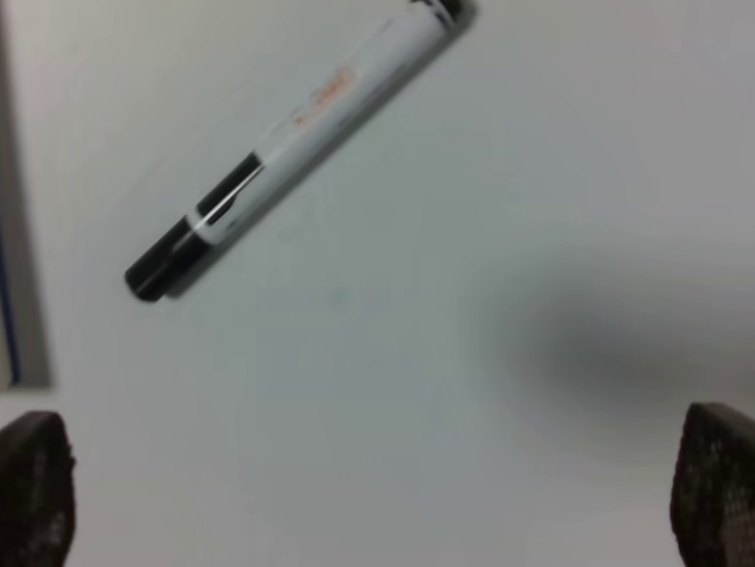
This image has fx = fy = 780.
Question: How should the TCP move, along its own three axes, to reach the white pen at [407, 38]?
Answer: Shift 18 millimeters right, 47 millimeters up and 157 millimeters forward.

